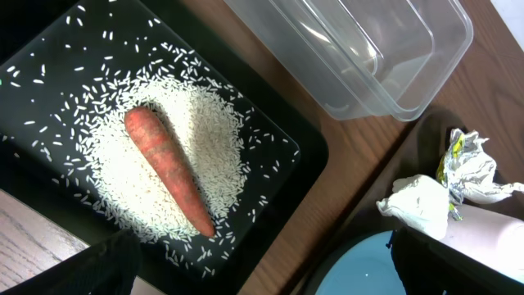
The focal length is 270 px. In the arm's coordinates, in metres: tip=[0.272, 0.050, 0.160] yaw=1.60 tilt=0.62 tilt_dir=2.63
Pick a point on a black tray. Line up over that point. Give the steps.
Black tray: pixel (26, 172)
Spot straight below the gripper: (202, 194)
Gap right in the picture ≈ -0.137 m
Gap up in the picture ≈ 0.020 m
Picture right, in the arm's axes = (cos(yaw), sin(yaw)) = (cos(1.60), sin(1.60)) = (-0.029, 1.000)
Picture up, in the arm's axes = (-sin(yaw), cos(yaw)) = (-1.000, -0.029)
Move = gap right * picture right + gap up * picture up = -0.137 * (-0.029, 1.000) + 0.020 * (-1.000, -0.029) = (-0.016, -0.138) m
Target = tip + move = (0.272, 0.050) + (-0.016, -0.138) = (0.256, -0.088) m
Distance to move = sqrt((-0.016)^2 + (-0.138)^2) = 0.139 m
Lined up before the move (within 0.02 m)? 0.139 >= 0.02, so no
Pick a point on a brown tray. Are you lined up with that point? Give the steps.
Brown tray: pixel (415, 160)
Spot straight below the gripper: (202, 194)
Gap right in the picture ≈ 0.266 m
Gap up in the picture ≈ 0.035 m
Picture right, in the arm's axes = (cos(yaw), sin(yaw)) = (cos(1.60), sin(1.60)) = (-0.029, 1.000)
Picture up, in the arm's axes = (-sin(yaw), cos(yaw)) = (-1.000, -0.029)
Move = gap right * picture right + gap up * picture up = 0.266 * (-0.029, 1.000) + 0.035 * (-1.000, -0.029) = (-0.043, 0.265) m
Target = tip + move = (0.272, 0.050) + (-0.043, 0.265) = (0.229, 0.315) m
Distance to move = sqrt((-0.043)^2 + 0.265^2) = 0.268 m
Lined up (within 0.02 m)? 0.268 >= 0.02, so no
